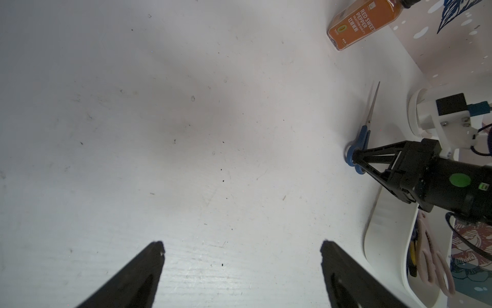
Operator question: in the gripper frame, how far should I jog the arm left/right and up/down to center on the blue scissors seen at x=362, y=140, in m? 0.215 right, 0.036 down
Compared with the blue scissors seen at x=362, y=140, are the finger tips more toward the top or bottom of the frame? bottom
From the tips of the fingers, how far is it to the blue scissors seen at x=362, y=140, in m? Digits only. 0.310
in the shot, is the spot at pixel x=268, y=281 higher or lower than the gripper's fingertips lower
